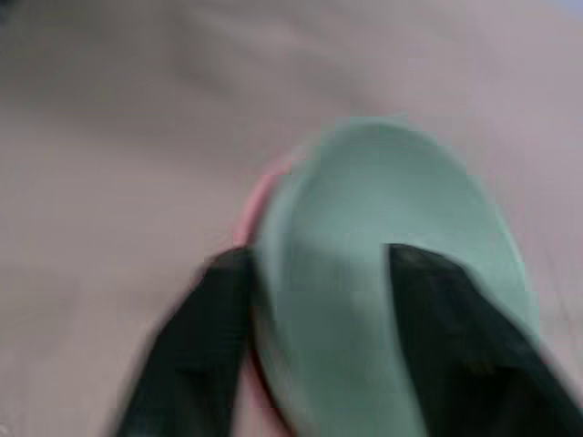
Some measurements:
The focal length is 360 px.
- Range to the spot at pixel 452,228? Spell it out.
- Seventeen centimetres.
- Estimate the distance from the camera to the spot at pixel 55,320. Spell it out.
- Fourteen centimetres.
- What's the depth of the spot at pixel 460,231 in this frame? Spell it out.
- Seventeen centimetres.
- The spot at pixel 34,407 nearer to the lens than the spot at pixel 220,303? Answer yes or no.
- No.
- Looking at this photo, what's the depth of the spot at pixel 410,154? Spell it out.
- Fifteen centimetres.
